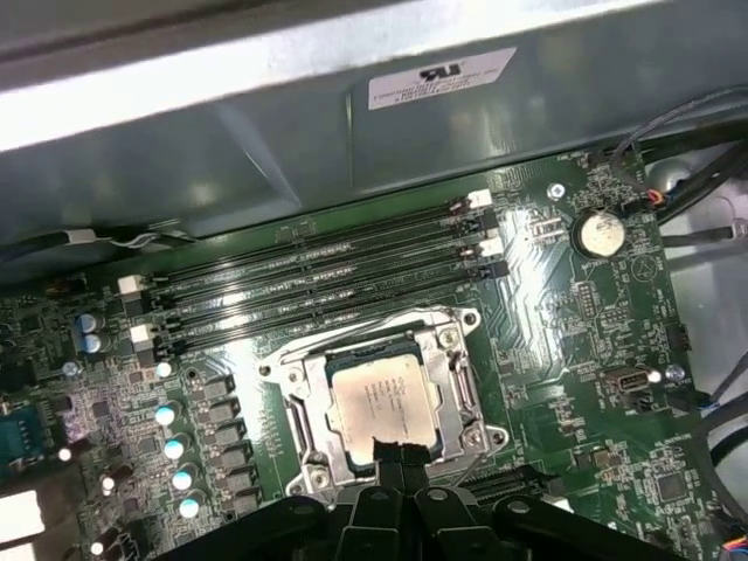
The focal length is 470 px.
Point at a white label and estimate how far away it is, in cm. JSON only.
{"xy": [448, 76], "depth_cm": 9.9}
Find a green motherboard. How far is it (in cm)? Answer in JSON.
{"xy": [575, 355], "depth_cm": 21.4}
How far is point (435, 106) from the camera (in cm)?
11.5
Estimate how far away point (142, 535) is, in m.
0.206
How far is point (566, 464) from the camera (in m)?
0.215
